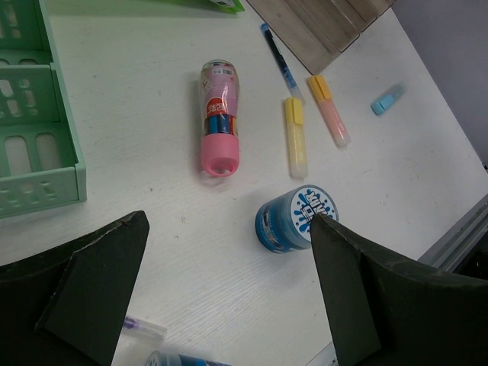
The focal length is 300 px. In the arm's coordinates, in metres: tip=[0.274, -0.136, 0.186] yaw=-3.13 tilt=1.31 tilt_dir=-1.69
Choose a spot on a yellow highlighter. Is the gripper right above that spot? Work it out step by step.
Yellow highlighter: pixel (293, 110)
Spot straight below the gripper: (156, 262)
Error right in the image ~ 0.158 m
Error up in the image ~ 0.212 m
Image right, in the arm's axes = (cos(yaw), sin(yaw)) = (cos(-3.13), sin(-3.13)) = (-1.000, -0.012)
Image up, in the arm's axes = (-sin(yaw), cos(yaw)) = (0.012, -1.000)
Move = error right * image right + error up * image up = 0.158 * (-1.000, -0.012) + 0.212 * (0.012, -1.000) = (-0.155, -0.214) m
Target = tip + move = (0.274, -0.136) + (-0.155, -0.214) = (0.119, -0.350) m
Distance to move = sqrt((-0.155)**2 + (-0.214)**2) = 0.264 m
Lined up (within 0.02 m)? 0.264 >= 0.02, so no
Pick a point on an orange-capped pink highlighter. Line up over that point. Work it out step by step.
Orange-capped pink highlighter: pixel (322, 94)
Spot straight below the gripper: (156, 262)
Error right in the image ~ 0.214 m
Error up in the image ~ 0.260 m
Image right, in the arm's axes = (cos(yaw), sin(yaw)) = (cos(-3.13), sin(-3.13)) = (-1.000, -0.012)
Image up, in the arm's axes = (-sin(yaw), cos(yaw)) = (0.012, -1.000)
Move = error right * image right + error up * image up = 0.214 * (-1.000, -0.012) + 0.260 * (0.012, -1.000) = (-0.211, -0.263) m
Target = tip + move = (0.274, -0.136) + (-0.211, -0.263) = (0.063, -0.399) m
Distance to move = sqrt((-0.211)**2 + (-0.263)**2) = 0.337 m
Lined up before the move (within 0.02 m)? 0.337 >= 0.02, so no
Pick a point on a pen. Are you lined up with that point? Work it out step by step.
Pen: pixel (292, 85)
Spot straight below the gripper: (156, 262)
Error right in the image ~ 0.165 m
Error up in the image ~ 0.265 m
Image right, in the arm's axes = (cos(yaw), sin(yaw)) = (cos(-3.13), sin(-3.13)) = (-1.000, -0.012)
Image up, in the arm's axes = (-sin(yaw), cos(yaw)) = (0.012, -1.000)
Move = error right * image right + error up * image up = 0.165 * (-1.000, -0.012) + 0.265 * (0.012, -1.000) = (-0.162, -0.267) m
Target = tip + move = (0.274, -0.136) + (-0.162, -0.267) = (0.112, -0.403) m
Distance to move = sqrt((-0.162)**2 + (-0.267)**2) = 0.312 m
Lined up (within 0.02 m)? 0.312 >= 0.02, so no
